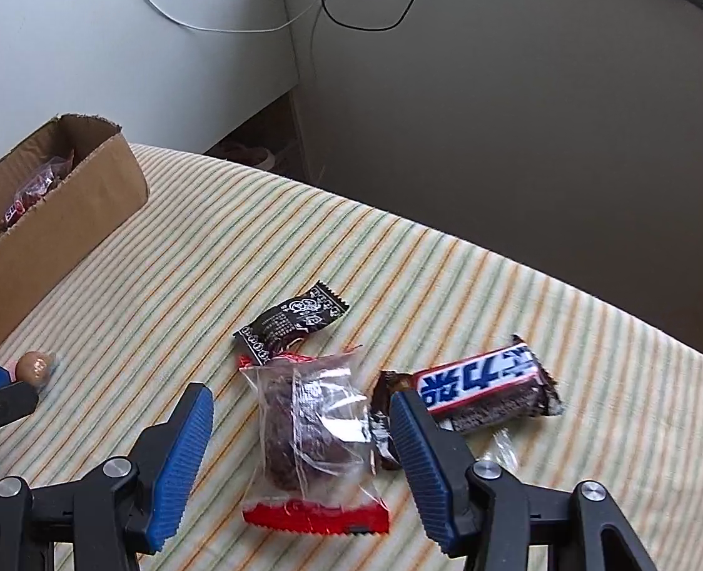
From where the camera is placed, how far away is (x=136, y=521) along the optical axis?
5.6cm

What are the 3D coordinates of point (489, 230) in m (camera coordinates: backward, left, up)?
(-0.638, -0.243, 0.096)

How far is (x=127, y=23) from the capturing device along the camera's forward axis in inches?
12.49

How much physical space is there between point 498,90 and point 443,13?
0.423ft

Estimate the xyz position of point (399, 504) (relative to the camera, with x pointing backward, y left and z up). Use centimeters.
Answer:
(-12.9, -2.1, -8.3)

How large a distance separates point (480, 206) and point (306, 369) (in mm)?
549

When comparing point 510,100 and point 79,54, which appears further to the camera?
point 510,100

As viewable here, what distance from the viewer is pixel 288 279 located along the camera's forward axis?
7.75 inches

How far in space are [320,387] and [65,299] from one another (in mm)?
187

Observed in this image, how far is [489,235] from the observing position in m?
0.646

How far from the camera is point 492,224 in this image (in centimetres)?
62.6

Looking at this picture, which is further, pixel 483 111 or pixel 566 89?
pixel 483 111

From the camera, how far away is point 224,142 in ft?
2.168

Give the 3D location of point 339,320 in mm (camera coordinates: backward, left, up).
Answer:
(-180, 5, -16)

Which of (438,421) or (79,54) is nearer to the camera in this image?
(438,421)

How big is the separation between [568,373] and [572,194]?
45.3 centimetres

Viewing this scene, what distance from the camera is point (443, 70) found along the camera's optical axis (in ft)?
1.565

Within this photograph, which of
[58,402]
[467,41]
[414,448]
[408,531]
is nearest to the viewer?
[414,448]

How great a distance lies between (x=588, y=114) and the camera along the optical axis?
1.317ft

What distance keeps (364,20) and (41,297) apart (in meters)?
0.540

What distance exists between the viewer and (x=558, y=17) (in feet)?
1.089

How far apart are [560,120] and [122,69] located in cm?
56.2

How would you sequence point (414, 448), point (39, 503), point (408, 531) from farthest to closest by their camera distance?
point (408, 531) > point (414, 448) > point (39, 503)
